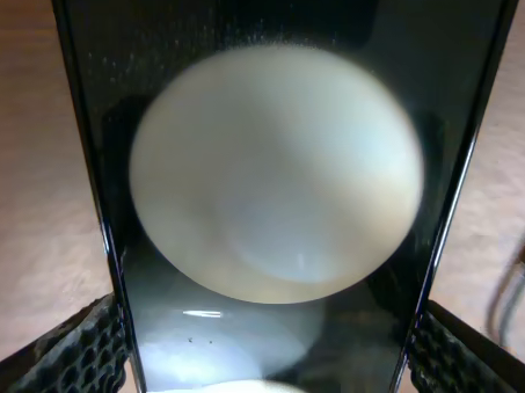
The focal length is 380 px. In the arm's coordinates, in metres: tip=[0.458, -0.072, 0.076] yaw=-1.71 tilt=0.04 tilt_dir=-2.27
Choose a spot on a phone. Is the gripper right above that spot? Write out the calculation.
Phone: at (276, 184)
Going straight down, the gripper lands at: (272, 318)
Offset right in the image ≈ 0.000 m
Offset up in the image ≈ 0.040 m
Image right, in the arm's axes = (cos(yaw), sin(yaw)) = (cos(-1.71), sin(-1.71)) = (-0.139, -0.990)
Image up, in the arm's axes = (-sin(yaw), cos(yaw)) = (0.990, -0.139)
Move = offset right * image right + offset up * image up = 0.000 * (-0.139, -0.990) + 0.040 * (0.990, -0.139) = (0.040, -0.006) m
Goal = tip + move = (0.458, -0.072) + (0.040, -0.006) = (0.498, -0.078) m
Distance to move = sqrt(0.040^2 + (-0.006)^2) = 0.040 m
Lined up (within 0.02 m)? 0.040 >= 0.02, so no
